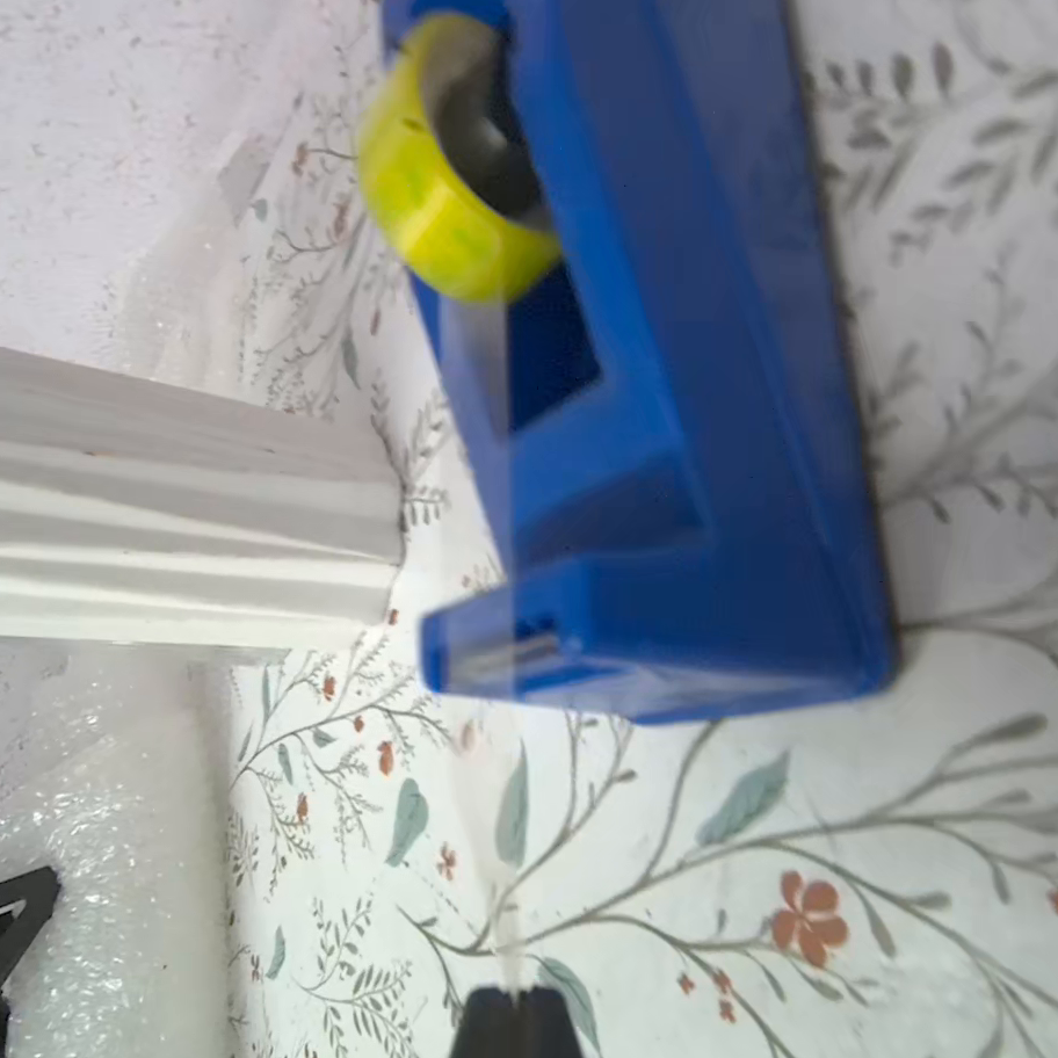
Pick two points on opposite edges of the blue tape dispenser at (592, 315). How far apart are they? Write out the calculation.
Real span ≈ 7.7 cm
Endpoints: (424, 326), (841, 301)
Span in pixels = √((841 − 424)² + (326 − 301)²) = 418 px
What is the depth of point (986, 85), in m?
0.13
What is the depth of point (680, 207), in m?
0.12
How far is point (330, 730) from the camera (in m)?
0.32
